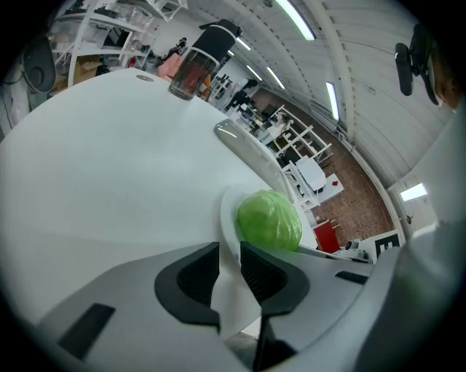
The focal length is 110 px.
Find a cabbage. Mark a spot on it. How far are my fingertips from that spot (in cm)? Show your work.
Where the fingertips would meet: at (239, 237), depth ≈ 11.0 cm
Cabbage: at (269, 221), depth ≈ 9.4 cm
Ahead = object depth - fingertip depth = 9.4 - 11.0 = -1.6 cm
Right of the fingertips ≈ 2.6 cm
Down from the fingertips ≈ -2.3 cm
Straight-line distance = √(ahead² + right² + down²) = √((-1.6)² + 2.6² + (-2.3)²) = 3.8 cm
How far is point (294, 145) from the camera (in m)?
3.592
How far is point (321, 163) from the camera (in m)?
3.047
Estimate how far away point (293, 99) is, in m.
3.992
